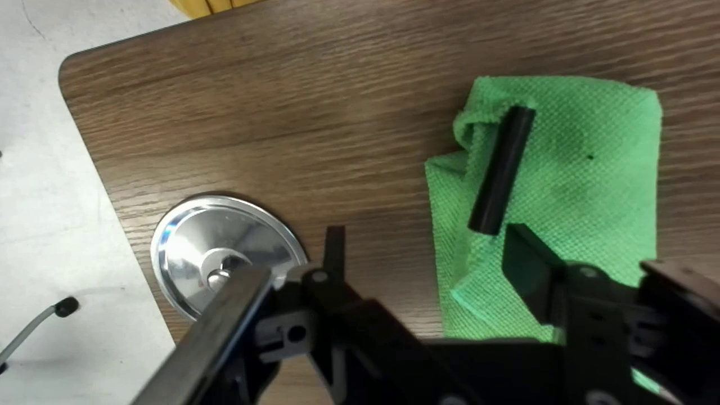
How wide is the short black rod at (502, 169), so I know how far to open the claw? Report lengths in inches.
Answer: About 0.5 inches, judging by the image.
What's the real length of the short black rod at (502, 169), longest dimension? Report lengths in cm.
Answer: I'd say 5.4 centimetres.
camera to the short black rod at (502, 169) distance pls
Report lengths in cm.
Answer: About 17.0 centimetres.
